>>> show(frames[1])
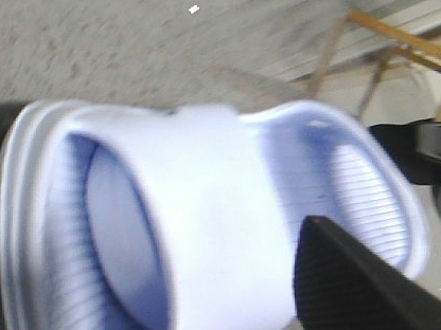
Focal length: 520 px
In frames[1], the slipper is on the left.
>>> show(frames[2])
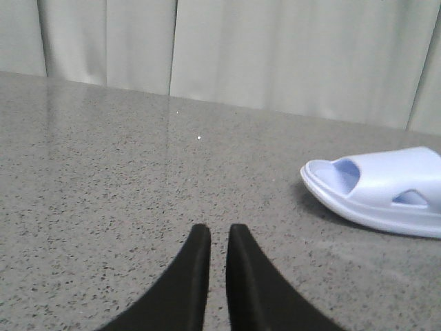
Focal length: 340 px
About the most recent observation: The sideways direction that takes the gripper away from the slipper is left.
